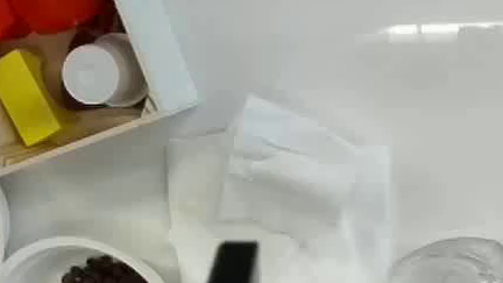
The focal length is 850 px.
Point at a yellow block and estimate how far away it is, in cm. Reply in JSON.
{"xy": [15, 76], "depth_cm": 57.2}
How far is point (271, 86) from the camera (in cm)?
57.3
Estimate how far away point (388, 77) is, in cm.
55.5
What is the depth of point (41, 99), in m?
0.57
